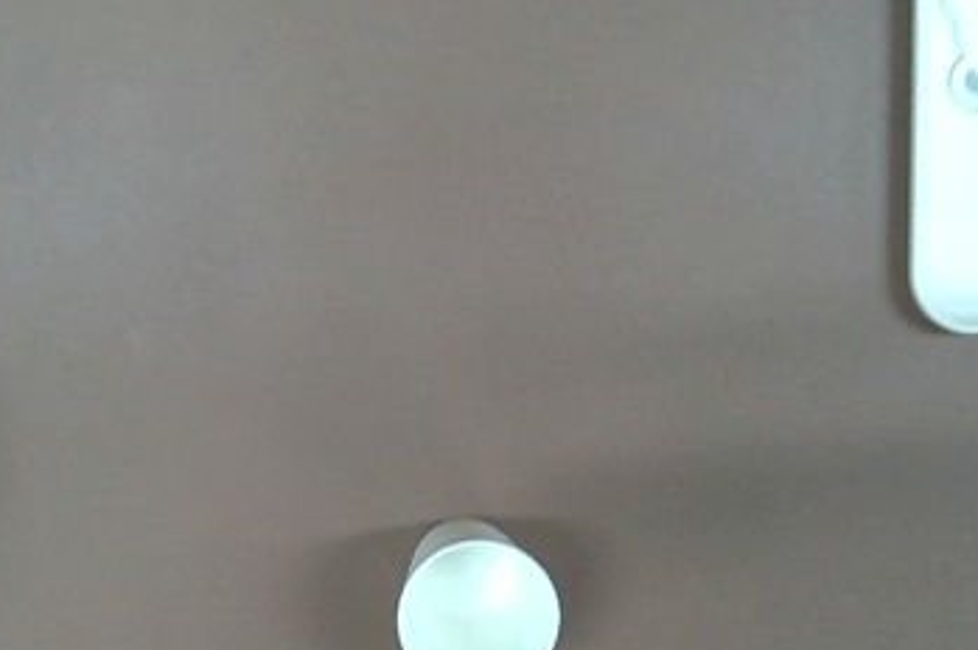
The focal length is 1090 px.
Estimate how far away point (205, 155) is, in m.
0.574
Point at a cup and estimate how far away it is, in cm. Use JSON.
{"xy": [477, 614], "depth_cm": 51.7}
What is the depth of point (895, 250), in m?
0.581
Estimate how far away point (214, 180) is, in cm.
57.6
